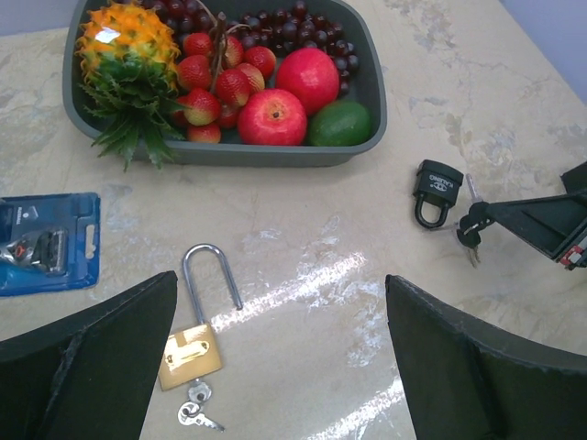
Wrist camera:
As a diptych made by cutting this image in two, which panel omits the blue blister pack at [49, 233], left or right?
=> Right.
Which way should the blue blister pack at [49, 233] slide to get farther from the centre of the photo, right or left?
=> Left.
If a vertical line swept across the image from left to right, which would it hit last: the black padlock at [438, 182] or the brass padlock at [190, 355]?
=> The black padlock.
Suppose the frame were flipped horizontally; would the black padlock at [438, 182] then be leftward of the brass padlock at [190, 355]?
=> Yes.
